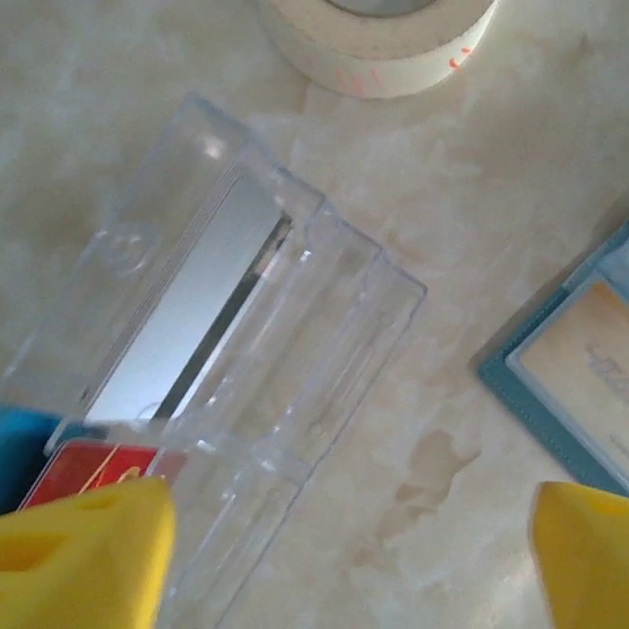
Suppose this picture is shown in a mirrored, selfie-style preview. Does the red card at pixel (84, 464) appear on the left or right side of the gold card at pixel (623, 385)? right
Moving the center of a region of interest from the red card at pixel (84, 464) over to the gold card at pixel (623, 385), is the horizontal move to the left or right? right
